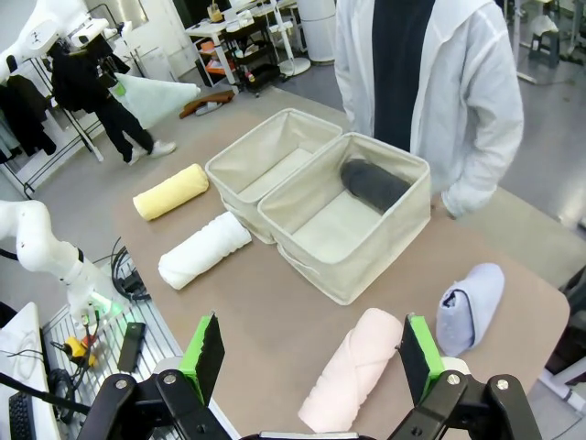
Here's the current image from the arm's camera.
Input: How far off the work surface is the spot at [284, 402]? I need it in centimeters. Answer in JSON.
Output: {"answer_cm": 0.0}
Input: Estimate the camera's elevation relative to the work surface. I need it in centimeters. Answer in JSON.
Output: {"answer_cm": 57.5}
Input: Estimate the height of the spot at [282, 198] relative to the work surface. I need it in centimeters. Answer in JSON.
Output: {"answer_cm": 11.6}
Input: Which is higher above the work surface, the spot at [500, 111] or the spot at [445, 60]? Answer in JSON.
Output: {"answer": "spot at [445, 60]"}
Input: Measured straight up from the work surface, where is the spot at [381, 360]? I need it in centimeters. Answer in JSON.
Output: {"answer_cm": 5.7}
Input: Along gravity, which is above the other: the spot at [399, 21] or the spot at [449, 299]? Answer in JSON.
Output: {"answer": "spot at [399, 21]"}
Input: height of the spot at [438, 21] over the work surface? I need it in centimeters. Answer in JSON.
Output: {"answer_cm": 38.2}
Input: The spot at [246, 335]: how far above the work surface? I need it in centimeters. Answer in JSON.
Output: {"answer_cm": 0.0}
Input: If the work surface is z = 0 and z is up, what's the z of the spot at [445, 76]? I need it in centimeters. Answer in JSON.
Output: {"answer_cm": 27.7}
